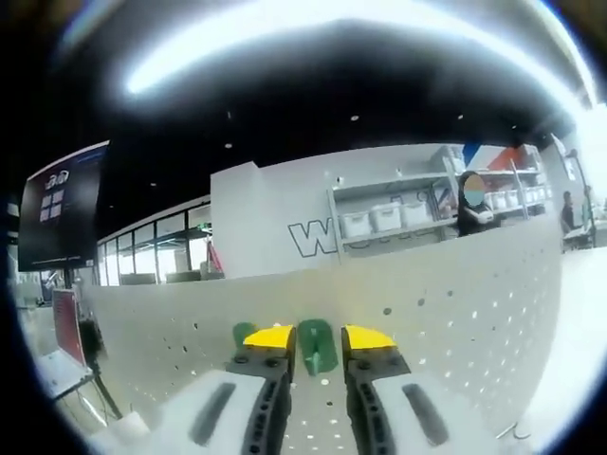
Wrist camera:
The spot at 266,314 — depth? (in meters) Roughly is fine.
0.13
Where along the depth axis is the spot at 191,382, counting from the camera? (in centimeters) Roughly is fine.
13
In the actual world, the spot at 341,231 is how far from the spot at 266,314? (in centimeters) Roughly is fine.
193
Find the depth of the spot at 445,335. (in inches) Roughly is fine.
5
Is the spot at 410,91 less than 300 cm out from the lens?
Yes
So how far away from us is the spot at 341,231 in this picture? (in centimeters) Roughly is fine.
204
